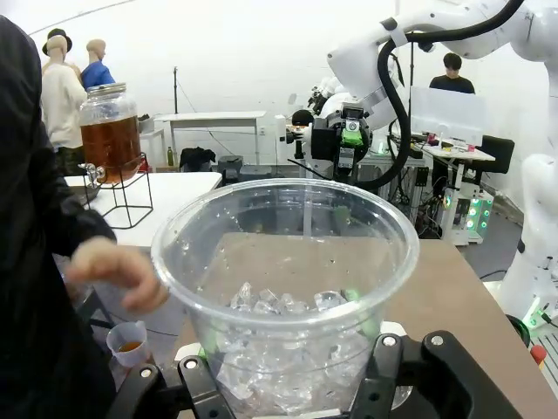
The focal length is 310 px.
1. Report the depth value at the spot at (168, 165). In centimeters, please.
333.5
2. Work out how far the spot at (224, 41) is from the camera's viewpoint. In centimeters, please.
326.1
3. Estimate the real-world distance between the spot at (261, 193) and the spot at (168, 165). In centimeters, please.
349.8
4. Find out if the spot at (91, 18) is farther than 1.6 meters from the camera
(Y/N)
Y
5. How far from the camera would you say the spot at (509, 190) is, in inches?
121.5
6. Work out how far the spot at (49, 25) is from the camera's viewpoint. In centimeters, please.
285.2
